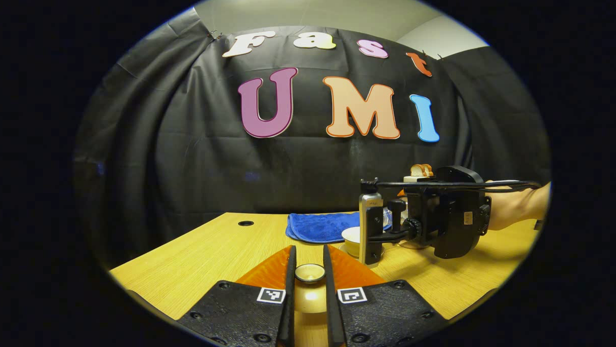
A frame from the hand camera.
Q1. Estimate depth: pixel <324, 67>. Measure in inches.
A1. 23.3 in.

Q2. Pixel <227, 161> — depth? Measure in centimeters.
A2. 58.6 cm.

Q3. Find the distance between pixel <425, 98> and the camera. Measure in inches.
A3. 24.7 in.

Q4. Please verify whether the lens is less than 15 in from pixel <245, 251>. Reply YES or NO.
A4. YES.

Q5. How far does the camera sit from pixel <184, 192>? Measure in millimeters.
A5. 534 mm.

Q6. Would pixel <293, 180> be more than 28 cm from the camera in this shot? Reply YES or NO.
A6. YES.

